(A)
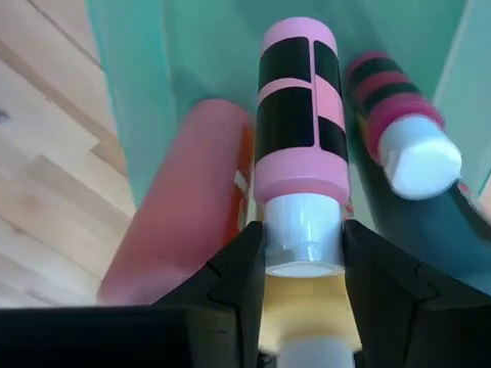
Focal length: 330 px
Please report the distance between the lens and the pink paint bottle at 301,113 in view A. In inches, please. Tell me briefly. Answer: About 4.4 inches.
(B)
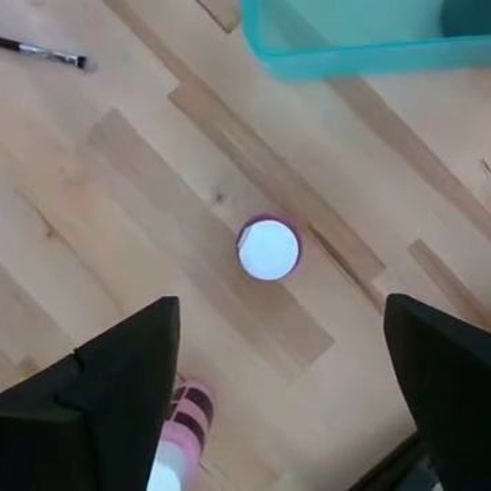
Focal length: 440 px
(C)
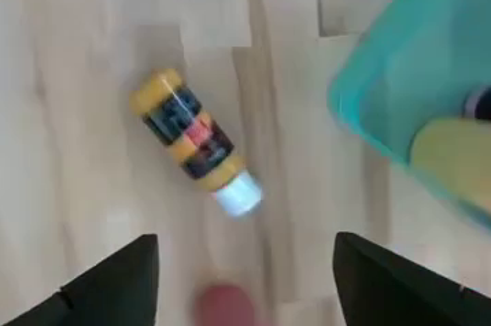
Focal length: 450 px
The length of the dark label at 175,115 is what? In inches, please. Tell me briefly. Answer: Estimated 1.2 inches.
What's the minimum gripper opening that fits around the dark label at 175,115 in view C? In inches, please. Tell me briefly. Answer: My estimate is 0.8 inches.
